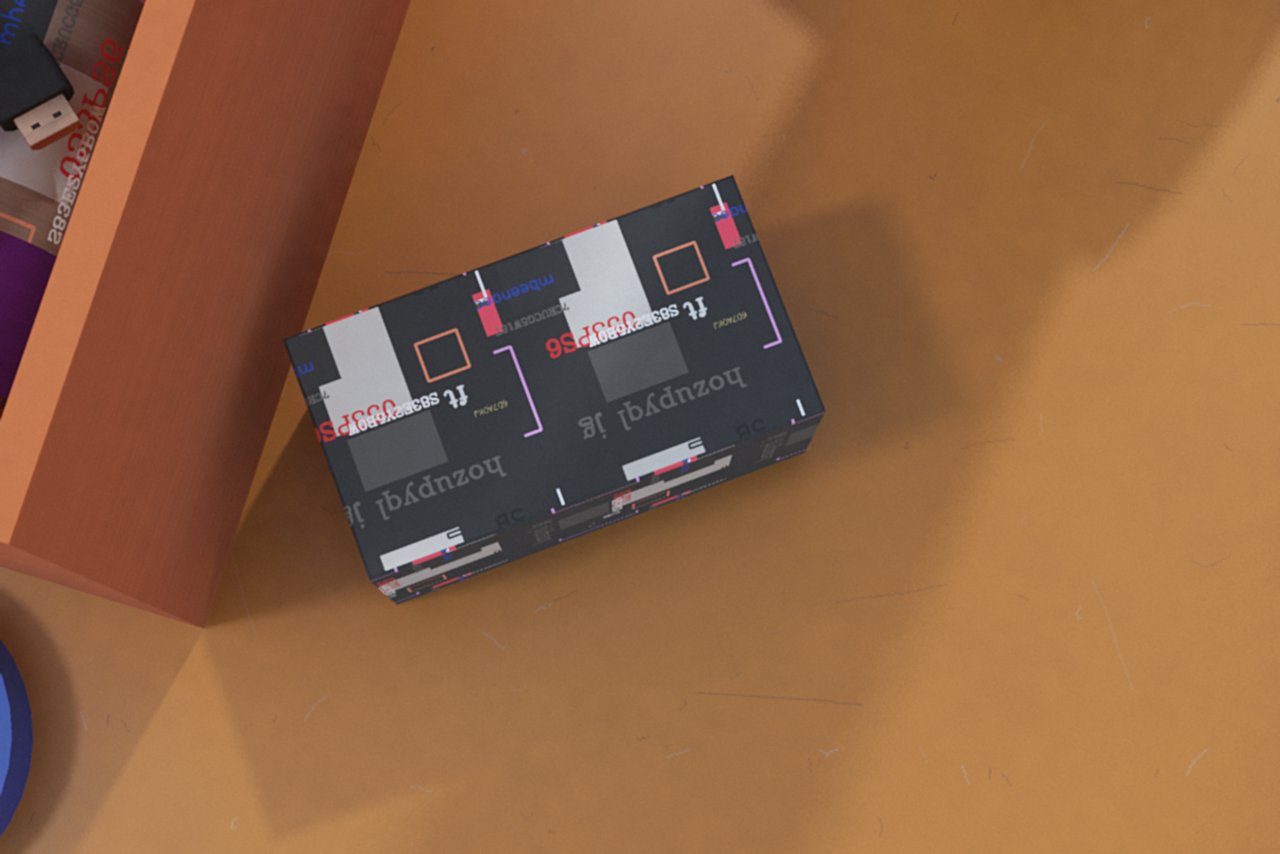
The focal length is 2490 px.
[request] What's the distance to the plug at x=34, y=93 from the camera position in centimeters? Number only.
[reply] 63.5
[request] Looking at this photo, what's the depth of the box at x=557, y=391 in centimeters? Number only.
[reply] 62.2
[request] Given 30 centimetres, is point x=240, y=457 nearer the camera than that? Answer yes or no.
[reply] No.
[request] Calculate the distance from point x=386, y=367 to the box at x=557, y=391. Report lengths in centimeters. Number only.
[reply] 4.3
